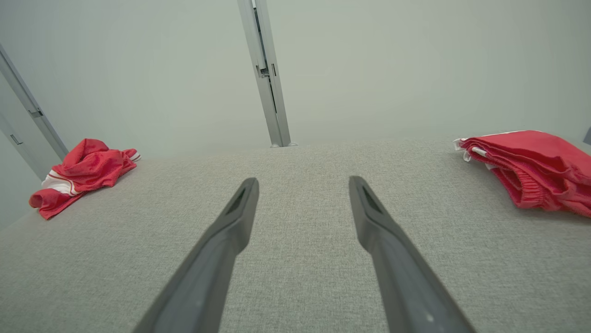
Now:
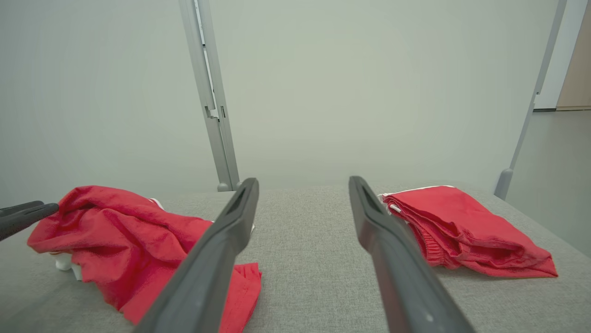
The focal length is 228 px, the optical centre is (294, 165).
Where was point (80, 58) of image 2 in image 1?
[137, 26]
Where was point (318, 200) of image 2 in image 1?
[383, 150]
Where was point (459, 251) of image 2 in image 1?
[563, 189]
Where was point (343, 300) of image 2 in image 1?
[425, 237]
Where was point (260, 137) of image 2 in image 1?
[311, 94]
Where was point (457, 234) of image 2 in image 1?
[563, 169]
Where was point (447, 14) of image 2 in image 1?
out of view
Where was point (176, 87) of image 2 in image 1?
[227, 47]
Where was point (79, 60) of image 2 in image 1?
[137, 28]
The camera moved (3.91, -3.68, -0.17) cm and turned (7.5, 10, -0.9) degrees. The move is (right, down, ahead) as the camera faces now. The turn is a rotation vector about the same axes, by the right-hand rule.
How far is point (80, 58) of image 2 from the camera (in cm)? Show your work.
In image 1: (137, 26)
Lens distortion: too large to triangulate
Depth ≈ 64.8 cm
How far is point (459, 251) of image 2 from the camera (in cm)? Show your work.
In image 1: (563, 189)
Lens distortion: too large to triangulate
Depth ≈ 23.8 cm
